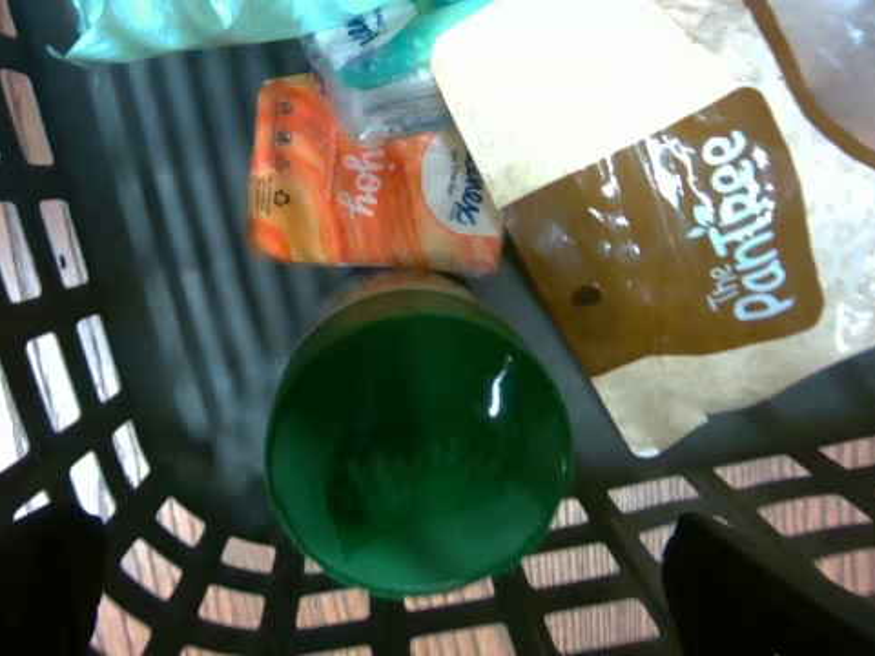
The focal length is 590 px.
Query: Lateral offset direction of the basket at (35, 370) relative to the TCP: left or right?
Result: Left, I think.
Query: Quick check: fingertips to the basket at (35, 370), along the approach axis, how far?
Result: Roughly 5.9 cm ahead of the tips.
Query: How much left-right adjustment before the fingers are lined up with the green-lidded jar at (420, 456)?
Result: Something like 1.0 cm to the right.
